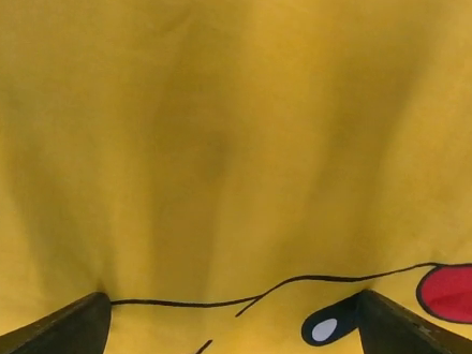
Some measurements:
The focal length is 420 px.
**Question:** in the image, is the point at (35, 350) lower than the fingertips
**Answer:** Yes.

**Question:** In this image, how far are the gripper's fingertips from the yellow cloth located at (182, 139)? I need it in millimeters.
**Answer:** Around 60 mm.

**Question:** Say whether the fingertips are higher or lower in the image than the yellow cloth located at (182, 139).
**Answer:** Lower.

